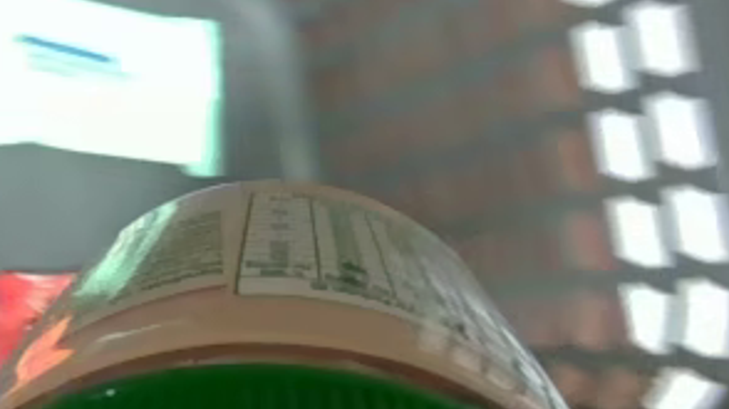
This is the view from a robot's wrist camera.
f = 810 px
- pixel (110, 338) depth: 0.073 m
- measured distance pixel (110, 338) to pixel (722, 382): 0.263 m
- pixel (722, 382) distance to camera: 0.289 m
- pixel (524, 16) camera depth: 0.351 m
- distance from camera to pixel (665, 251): 0.316 m
